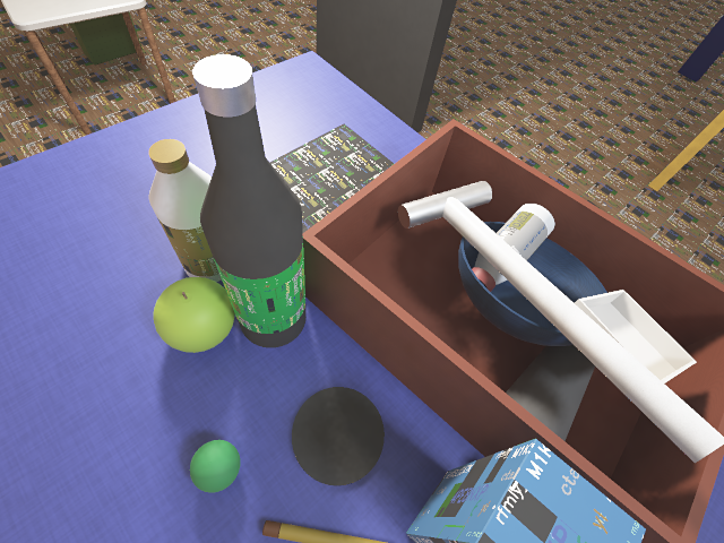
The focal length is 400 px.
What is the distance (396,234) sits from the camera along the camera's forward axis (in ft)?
1.780

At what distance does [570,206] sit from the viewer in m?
0.453

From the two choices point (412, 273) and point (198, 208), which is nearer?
point (198, 208)

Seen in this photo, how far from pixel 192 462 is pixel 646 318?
17.49 inches

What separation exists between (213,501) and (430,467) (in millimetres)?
206

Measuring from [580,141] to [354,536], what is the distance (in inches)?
87.29

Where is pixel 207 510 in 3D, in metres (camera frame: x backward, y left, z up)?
(-0.360, 0.139, -0.215)

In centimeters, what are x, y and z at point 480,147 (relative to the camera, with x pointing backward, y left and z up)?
(-48.7, -14.4, 15.0)

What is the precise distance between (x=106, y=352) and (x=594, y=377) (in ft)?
1.774

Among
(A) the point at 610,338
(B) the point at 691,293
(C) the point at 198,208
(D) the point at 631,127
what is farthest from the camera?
(D) the point at 631,127

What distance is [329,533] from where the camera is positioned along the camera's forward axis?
13.89 inches

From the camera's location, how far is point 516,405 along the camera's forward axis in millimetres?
317

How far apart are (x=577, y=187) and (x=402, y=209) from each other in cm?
174.8

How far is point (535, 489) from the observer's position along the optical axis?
223 millimetres

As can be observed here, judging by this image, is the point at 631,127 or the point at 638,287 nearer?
the point at 638,287

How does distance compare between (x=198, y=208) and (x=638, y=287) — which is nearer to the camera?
(x=198, y=208)

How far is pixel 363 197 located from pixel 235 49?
219.3 cm

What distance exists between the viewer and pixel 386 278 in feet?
1.654

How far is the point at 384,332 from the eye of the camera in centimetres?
38.8

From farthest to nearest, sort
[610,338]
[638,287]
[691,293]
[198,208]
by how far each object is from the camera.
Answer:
[638,287], [691,293], [198,208], [610,338]

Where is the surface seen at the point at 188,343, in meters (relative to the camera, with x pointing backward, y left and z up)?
(-0.389, 0.169, -0.070)

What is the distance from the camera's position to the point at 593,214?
0.441 meters

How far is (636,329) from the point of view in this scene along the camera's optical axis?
40.0cm
